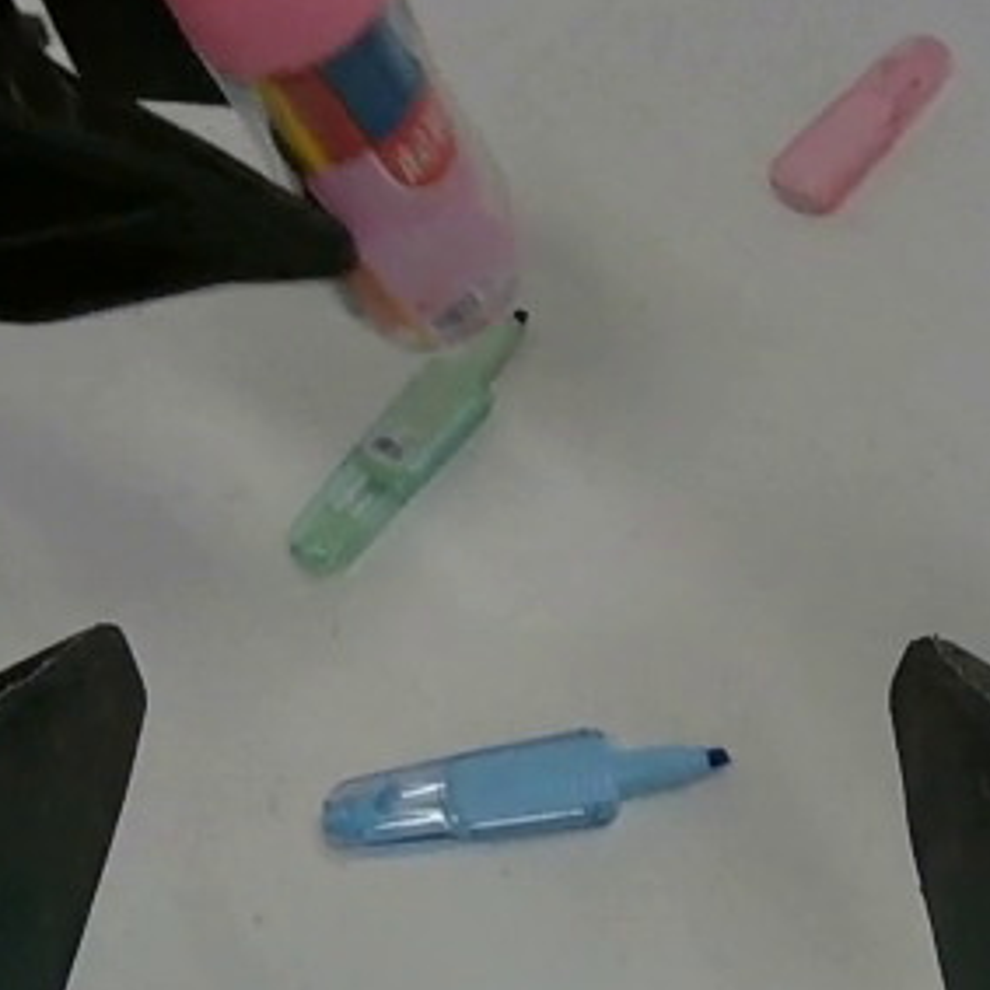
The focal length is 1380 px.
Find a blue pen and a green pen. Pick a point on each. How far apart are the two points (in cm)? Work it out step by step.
Blue pen: at (501, 788), depth ≈ 38.4 cm
Green pen: at (400, 453), depth ≈ 44.4 cm
Offset in the image plane ≈ 10.3 cm
Depth offset = 44.4 − 38.4 = 6.0 cm
Distance = √(offset in the image plane² + depth offset²) = √(10.3² + 6.0²) = 11.9 cm
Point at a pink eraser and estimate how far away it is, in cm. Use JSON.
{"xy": [858, 120], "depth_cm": 48.0}
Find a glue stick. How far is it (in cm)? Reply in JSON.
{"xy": [327, 57], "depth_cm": 25.9}
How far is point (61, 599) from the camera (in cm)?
45.8
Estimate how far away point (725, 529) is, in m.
0.424
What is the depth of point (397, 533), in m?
0.447
